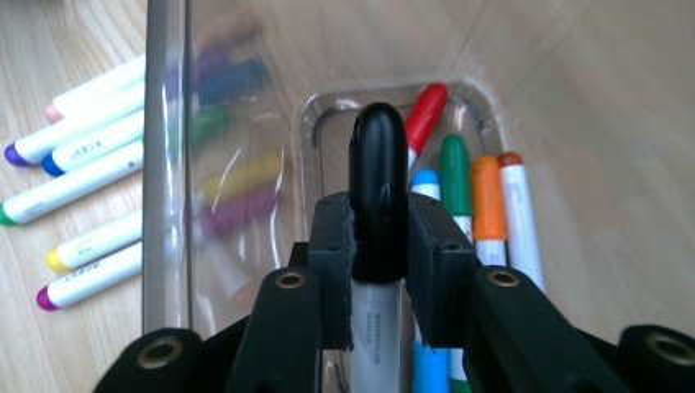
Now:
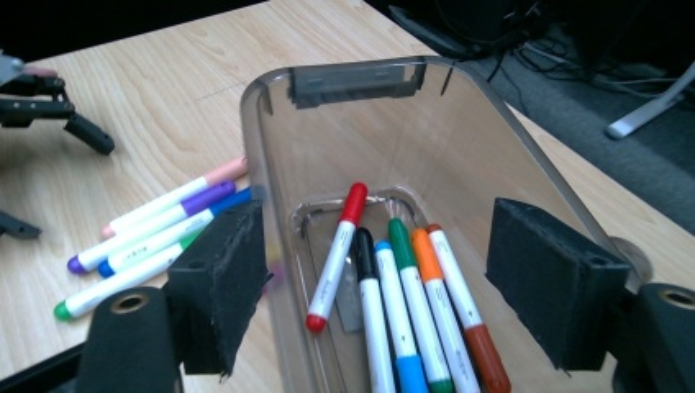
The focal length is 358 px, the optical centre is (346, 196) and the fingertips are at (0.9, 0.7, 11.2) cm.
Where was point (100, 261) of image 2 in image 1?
[45, 153]
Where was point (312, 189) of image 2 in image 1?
[338, 71]
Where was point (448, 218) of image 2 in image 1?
[535, 141]
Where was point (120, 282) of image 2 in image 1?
[70, 186]
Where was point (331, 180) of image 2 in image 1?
[369, 60]
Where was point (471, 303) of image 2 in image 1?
[538, 282]
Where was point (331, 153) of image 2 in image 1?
[378, 13]
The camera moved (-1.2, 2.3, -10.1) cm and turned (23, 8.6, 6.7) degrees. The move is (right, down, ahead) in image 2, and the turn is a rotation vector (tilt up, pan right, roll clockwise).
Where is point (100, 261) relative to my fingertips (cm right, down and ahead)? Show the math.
In image 1: (45, 153)
Lens distortion: small
With the camera's turn undone = (45, 153) rotated by (-23, -8.6, -6.7) degrees = (-79, 353)
Disparity in x = -79 - 100 = -179 px
Pixels from centre = -79 - 346 = -425 px
Depth = (focal length * move right - pixels from centre * move ahead) / disparity = (358 * (-1.2) - (-425) * (-10.1)) / (-179) = (-429.6 - 4292.5) / (-179) = -4722.1 / (-179) = 26.4 cm
Right of the camera: about -18.4 cm
Down from the camera: about 4.8 cm
From the fingertips = (right, down, depth) - fingertips = (-18.4, 4.8, 26.4) - (0.9, 0.7, 11.2) = (-19.3, 4.1, 15.2) cm
Between the fingers? no
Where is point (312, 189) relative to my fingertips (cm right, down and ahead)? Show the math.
In image 1: (338, 71)
Lens distortion: small
With the camera's turn undone = (338, 71) rotated by (-23, -8.6, -6.7) degrees = (279, 223)
Disparity in y = 223 - 189 = 34 px
Pixels from centre = 223 - 196 = 27 px
Depth = (focal length * move down - pixels from centre * move ahead) / disparity = (358 * 2.3 - 27 * (-10.1)) / 34 = (823.4 - (-272.7)) / 34 = 1096.1 / 34 = 32.2 cm
Right of the camera = (x - centre x) * depth / focal length = (312 - 346) * 32.2 / 358 = -3.1 cm
Down from the camera = (y - centre y) * depth / focal length = (189 - 196) * 32.2 / 358 = -0.6 cm
From the fingertips = (right, down, depth) - fingertips = (-3.1, -0.6, 32.2) - (0.9, 0.7, 11.2) = (-4.0, -1.3, 21.0) cm
Between the fingers? no
